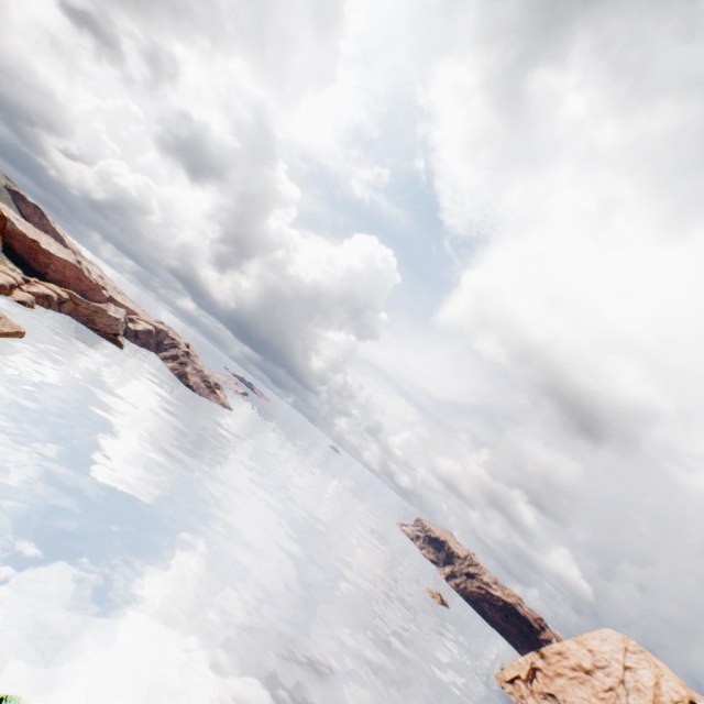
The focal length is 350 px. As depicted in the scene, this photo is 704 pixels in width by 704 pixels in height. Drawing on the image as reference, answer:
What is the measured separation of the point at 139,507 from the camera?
45.3 m

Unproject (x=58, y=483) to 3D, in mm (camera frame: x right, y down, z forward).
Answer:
(-32454, 14552, 38969)

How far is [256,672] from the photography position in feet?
115

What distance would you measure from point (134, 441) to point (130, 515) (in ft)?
70.5

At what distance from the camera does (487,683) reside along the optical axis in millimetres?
78375

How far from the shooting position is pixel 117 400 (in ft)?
235

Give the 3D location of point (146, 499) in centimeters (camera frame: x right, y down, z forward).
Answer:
(-2798, 2017, 4800)

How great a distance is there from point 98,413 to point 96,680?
46.2m

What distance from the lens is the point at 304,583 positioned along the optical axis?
5888cm

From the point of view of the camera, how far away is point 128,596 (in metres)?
32.3

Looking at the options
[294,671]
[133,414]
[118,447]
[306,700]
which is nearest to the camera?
[306,700]

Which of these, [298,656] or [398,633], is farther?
[398,633]

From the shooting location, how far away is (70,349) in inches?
3115

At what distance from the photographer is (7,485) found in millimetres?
33750

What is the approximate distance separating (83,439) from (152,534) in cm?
1869

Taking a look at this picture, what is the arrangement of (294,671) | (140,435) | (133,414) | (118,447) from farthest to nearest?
(133,414) > (140,435) > (118,447) > (294,671)

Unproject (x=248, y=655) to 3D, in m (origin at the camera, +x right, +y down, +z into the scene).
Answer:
(-10.72, 31.26, 36.31)

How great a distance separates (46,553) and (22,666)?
10.1 meters

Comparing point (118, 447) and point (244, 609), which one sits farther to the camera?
point (118, 447)

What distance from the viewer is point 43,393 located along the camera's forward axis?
53.7 meters

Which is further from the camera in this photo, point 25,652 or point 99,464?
point 99,464

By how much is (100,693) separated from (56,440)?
106ft

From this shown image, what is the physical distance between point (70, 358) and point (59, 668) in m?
67.5
